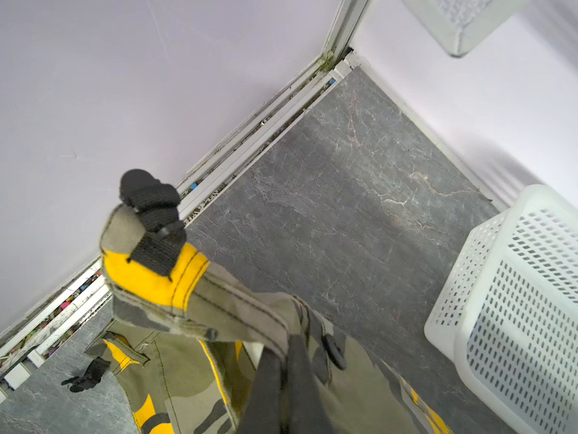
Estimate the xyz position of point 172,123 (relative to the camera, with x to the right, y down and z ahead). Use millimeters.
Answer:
(-136, -103, 278)

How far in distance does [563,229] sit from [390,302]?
0.824 ft

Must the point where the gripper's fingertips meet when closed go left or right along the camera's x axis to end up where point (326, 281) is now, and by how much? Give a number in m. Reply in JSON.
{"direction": "right", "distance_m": 0.059}

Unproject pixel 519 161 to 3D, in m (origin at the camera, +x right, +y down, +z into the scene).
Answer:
(0.368, -0.083, 0.406)

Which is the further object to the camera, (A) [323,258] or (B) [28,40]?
(A) [323,258]

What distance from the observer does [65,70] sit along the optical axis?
15.6cm

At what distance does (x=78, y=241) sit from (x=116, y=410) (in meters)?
0.196

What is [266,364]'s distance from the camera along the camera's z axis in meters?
0.077

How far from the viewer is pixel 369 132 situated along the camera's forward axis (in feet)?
1.388

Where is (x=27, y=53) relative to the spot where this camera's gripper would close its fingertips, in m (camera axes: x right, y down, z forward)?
(-0.150, -0.140, 0.041)

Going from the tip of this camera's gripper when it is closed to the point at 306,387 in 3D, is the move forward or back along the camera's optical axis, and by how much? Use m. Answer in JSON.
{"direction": "back", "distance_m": 0.026}

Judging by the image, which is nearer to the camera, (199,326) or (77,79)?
(199,326)

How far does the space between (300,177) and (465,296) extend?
0.866ft

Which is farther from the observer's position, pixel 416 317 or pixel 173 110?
pixel 416 317

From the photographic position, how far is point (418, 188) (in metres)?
0.422

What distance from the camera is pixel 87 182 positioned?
0.241 m

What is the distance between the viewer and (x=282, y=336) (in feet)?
0.284

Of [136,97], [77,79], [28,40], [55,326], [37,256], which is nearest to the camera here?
[28,40]

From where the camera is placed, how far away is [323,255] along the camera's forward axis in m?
0.368

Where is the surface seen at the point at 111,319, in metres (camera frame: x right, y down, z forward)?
(-0.222, 0.119, 0.296)

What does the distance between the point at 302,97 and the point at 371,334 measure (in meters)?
0.377

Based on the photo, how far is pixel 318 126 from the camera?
40.5 centimetres

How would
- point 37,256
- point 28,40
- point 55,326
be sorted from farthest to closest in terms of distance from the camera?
point 55,326 → point 37,256 → point 28,40

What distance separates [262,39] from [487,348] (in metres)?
0.528

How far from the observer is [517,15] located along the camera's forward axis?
0.984 ft

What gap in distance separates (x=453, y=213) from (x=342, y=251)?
0.212 meters

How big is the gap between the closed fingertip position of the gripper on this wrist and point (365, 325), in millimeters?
308
